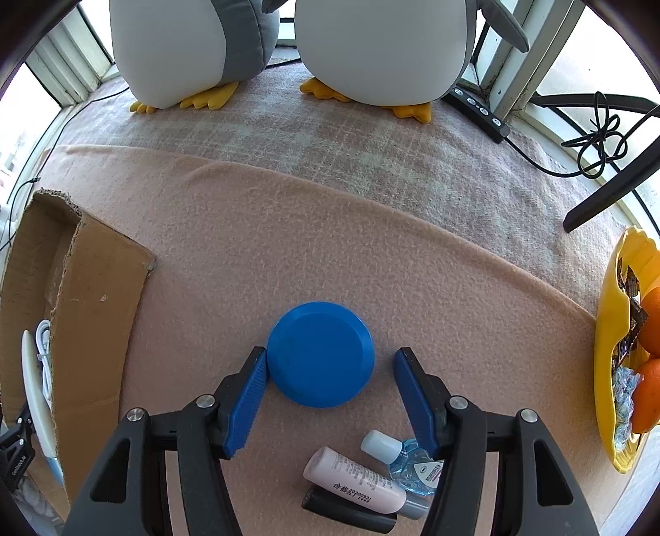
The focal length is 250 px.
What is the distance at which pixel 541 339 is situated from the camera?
0.120 m

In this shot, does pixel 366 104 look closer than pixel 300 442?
No

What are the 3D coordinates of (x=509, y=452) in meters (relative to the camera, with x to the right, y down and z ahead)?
(0.057, 0.054, 0.054)

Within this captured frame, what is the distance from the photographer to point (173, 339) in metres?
0.125

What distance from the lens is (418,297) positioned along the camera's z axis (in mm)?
127

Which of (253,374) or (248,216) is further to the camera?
(248,216)

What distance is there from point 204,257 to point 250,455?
0.378ft

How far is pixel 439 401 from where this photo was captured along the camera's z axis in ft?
0.245

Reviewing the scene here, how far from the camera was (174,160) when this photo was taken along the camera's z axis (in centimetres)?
15.0

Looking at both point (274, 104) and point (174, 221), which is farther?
point (274, 104)

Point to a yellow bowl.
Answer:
(610, 330)

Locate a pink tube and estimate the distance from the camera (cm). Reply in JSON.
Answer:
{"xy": [354, 480], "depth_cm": 9.2}

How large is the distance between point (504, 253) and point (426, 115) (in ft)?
0.374

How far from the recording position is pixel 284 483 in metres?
0.108

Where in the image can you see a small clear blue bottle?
[406,457]

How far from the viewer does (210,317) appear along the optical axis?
0.417 feet

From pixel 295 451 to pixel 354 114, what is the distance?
221 mm

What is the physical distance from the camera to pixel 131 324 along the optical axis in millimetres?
121

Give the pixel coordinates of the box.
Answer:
[94, 296]

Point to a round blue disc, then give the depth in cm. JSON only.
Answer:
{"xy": [321, 354], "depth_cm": 10.8}

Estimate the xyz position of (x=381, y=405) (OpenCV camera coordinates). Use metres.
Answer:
(0.025, 0.060, 0.117)
